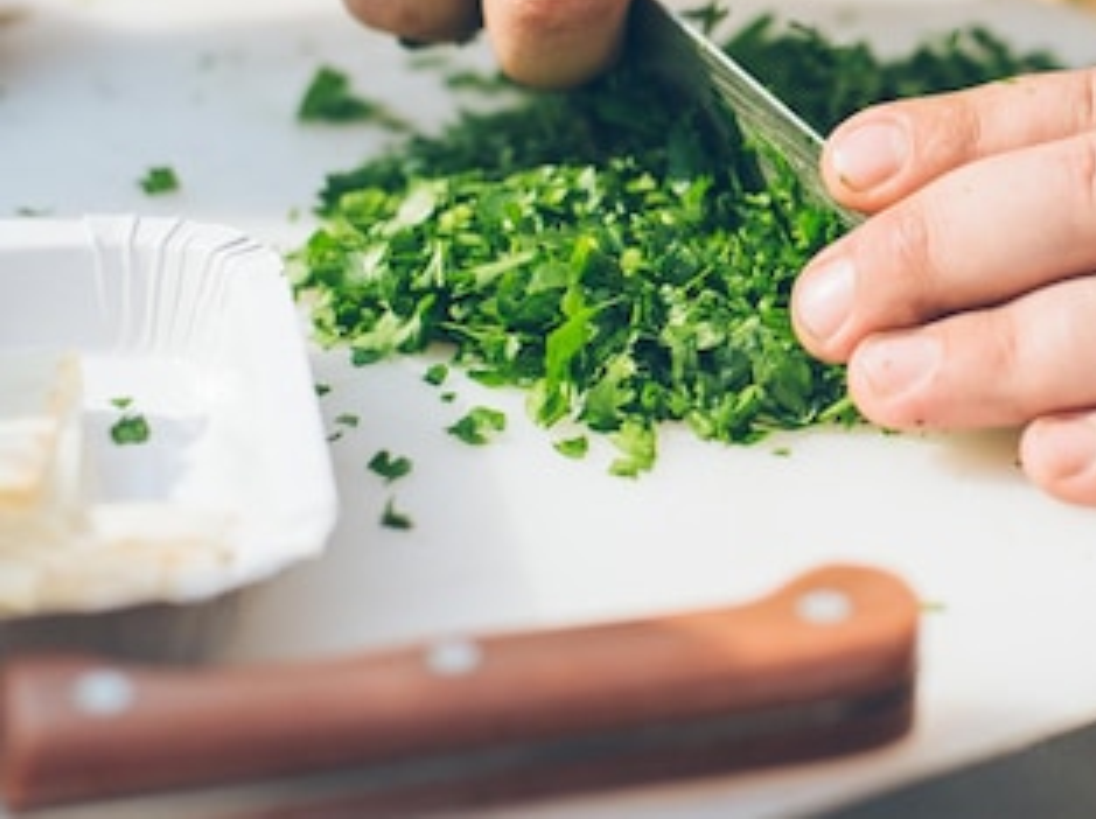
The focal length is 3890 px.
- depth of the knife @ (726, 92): 64.0 cm
